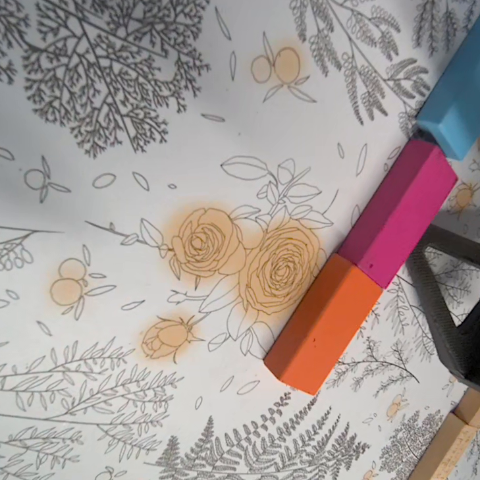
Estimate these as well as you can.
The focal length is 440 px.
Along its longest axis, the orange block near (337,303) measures 2 inches.
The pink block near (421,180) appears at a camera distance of 8 inches.
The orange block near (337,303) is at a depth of 8 inches.
